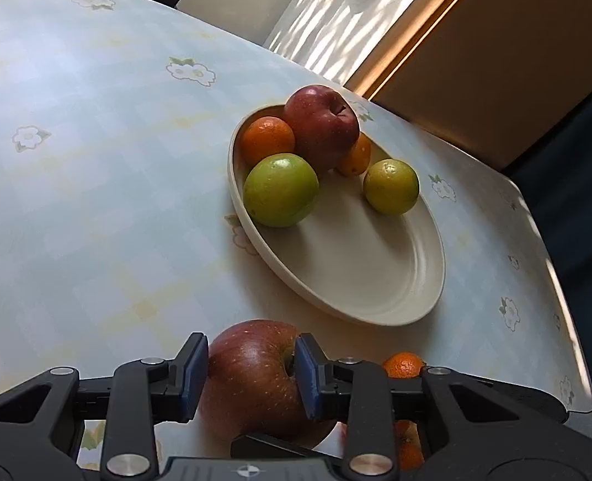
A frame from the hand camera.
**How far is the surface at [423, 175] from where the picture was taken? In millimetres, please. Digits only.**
453

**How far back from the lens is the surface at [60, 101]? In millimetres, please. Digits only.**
237

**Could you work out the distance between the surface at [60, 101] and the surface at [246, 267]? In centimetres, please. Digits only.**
17

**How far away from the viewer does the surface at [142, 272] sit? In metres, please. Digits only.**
0.21

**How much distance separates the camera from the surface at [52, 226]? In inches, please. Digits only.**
8

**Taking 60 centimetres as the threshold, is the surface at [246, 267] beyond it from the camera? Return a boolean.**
false

